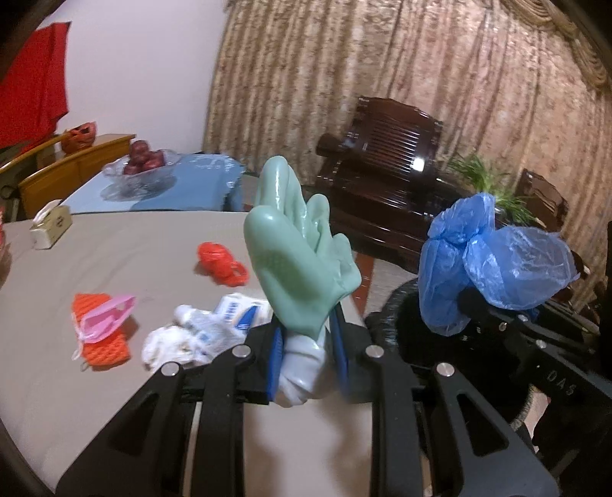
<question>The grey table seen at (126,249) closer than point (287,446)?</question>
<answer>no</answer>
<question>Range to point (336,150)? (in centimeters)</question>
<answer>The depth is 121.6 cm.</answer>
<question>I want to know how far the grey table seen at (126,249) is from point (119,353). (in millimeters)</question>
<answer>About 249 mm.</answer>
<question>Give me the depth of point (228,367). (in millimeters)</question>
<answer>About 68 mm from the camera.</answer>
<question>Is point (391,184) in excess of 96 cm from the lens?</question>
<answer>yes</answer>
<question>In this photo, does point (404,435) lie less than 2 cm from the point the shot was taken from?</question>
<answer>no</answer>
